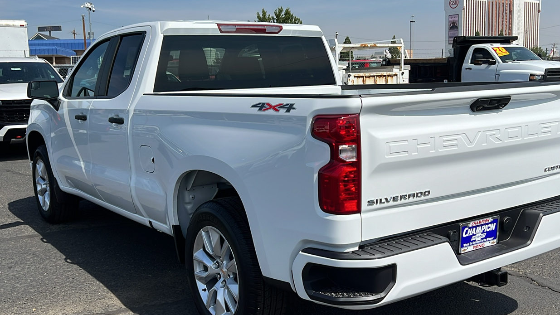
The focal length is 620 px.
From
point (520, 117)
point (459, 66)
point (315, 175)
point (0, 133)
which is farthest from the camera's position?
point (459, 66)

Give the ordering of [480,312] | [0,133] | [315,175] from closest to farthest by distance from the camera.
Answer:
[315,175]
[480,312]
[0,133]

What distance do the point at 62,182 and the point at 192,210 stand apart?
251 centimetres

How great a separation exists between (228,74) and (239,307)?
6.86ft

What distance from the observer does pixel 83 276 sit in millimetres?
5002

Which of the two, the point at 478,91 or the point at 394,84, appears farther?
the point at 394,84

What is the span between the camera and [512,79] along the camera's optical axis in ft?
62.7

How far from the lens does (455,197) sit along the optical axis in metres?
3.23

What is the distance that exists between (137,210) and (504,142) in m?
2.68

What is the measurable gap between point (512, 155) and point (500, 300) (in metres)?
1.33

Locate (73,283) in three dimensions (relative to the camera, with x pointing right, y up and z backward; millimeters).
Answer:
(-1621, -989, -4849)

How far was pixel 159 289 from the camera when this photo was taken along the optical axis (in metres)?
4.65

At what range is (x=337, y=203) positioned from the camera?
2860mm

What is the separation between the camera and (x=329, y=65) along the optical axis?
18.2ft

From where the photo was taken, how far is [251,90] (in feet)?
16.1

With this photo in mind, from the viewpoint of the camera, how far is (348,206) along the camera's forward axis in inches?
113

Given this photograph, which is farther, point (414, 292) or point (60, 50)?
point (60, 50)

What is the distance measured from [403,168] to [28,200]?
253 inches

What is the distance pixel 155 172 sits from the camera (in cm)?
424

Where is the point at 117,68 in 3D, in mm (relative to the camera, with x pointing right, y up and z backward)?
(-1309, 714, -5013)

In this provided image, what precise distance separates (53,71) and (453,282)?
12.1 m

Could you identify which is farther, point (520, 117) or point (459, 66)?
point (459, 66)

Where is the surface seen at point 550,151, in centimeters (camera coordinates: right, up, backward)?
(161, 3, -368)
